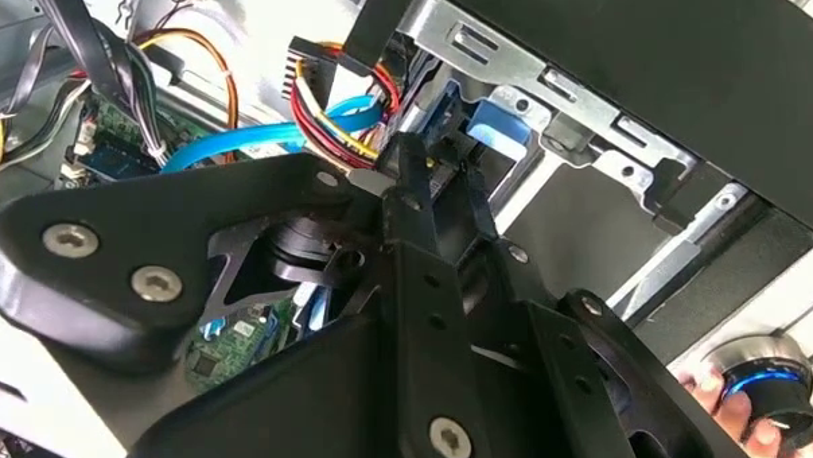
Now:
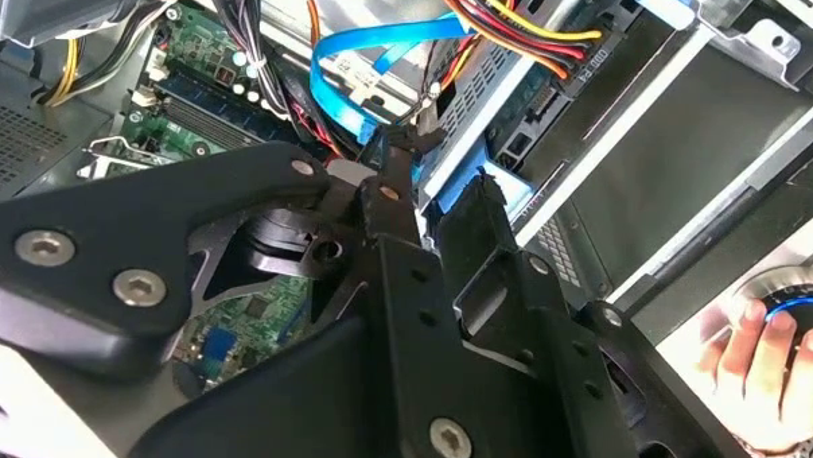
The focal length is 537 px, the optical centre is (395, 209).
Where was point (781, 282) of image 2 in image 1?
[750, 353]
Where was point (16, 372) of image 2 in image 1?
on the gripper
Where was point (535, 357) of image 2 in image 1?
on the gripper
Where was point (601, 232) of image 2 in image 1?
hidden
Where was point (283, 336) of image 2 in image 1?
hidden
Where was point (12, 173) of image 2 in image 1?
out of view
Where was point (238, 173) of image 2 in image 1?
on the gripper
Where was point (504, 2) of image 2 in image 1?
[388, 97]
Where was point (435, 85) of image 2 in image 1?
hidden
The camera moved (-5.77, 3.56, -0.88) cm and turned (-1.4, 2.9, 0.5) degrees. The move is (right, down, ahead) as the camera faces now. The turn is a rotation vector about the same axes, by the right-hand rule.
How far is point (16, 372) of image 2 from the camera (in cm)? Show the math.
In image 1: it moves with the camera, so can't triangulate
Estimated depth ≈ 6.2 cm
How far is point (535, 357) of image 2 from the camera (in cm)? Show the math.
In image 1: it moves with the camera, so can't triangulate
Estimated depth ≈ 9.1 cm
